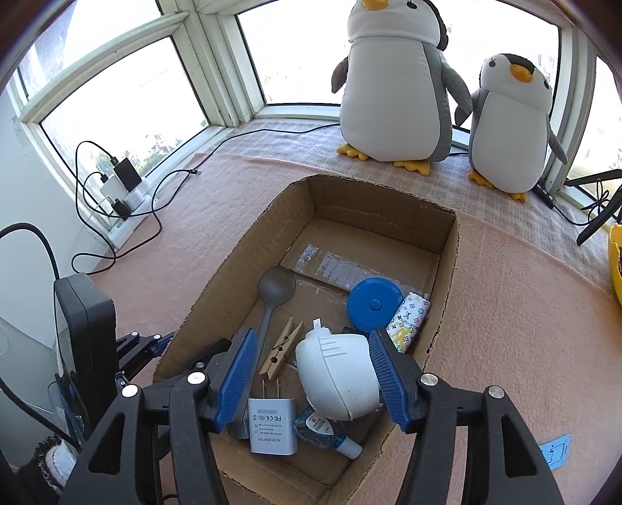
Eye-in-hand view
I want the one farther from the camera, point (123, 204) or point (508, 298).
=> Point (123, 204)
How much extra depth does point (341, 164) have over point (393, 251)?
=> About 0.108 m
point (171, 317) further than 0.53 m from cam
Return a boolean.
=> False
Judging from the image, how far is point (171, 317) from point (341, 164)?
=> About 0.322 m
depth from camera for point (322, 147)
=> About 0.384 m
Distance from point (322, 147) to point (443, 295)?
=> About 0.338 m
